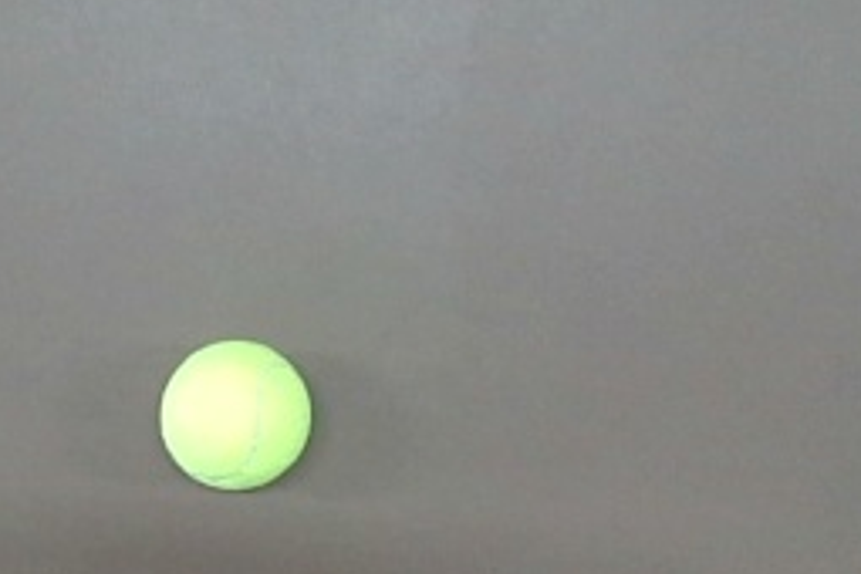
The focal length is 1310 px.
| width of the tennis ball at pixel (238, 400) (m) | 0.06 |
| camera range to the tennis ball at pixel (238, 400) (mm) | 562 |
